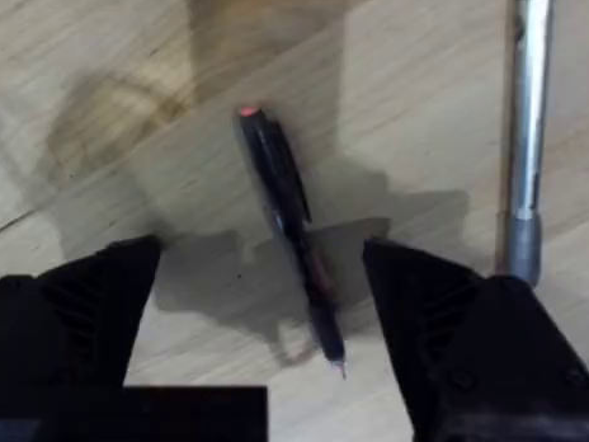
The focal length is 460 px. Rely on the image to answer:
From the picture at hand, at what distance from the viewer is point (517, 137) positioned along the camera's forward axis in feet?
0.65

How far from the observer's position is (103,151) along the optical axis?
0.594ft

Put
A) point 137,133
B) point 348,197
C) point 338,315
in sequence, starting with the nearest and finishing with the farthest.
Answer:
point 137,133
point 348,197
point 338,315

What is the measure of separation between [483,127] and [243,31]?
0.347 ft

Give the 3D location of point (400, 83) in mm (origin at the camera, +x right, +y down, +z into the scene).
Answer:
(41, -54, 186)

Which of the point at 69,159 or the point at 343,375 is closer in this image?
the point at 69,159

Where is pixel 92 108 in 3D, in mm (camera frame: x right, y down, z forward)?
(-78, -44, 174)

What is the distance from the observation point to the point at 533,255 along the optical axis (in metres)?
0.22

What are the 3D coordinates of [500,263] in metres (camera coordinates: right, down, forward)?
(0.097, 0.020, 0.229)

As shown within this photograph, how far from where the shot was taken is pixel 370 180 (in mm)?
202

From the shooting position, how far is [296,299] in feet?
0.73

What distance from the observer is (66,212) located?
0.19 m

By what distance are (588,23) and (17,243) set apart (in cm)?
24.8

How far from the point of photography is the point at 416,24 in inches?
7.01

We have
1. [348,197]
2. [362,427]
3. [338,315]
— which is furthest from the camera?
[362,427]

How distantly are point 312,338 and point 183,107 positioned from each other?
0.13m

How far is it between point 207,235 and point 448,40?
0.409 ft

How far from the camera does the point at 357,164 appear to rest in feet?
0.65

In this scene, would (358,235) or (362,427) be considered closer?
(358,235)

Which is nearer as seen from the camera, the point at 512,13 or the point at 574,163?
the point at 512,13

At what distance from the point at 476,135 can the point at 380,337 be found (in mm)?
108

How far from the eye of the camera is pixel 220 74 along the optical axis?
175mm

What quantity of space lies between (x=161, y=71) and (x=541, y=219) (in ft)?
0.59
